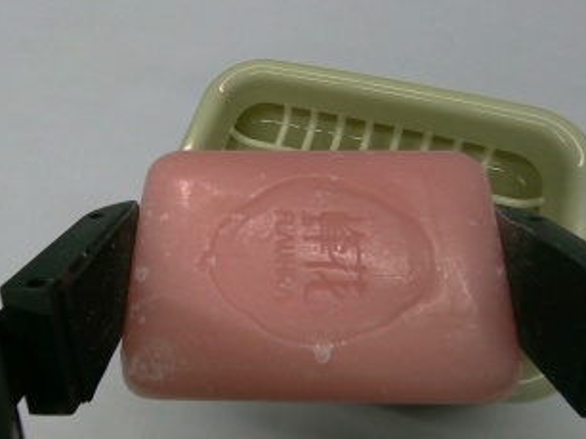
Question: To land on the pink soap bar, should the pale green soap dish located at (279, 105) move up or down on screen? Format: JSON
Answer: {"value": "down"}

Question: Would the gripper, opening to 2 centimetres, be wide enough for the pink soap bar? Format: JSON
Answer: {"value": false}

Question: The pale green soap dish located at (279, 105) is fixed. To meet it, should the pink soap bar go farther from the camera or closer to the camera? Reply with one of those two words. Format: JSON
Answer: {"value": "farther"}

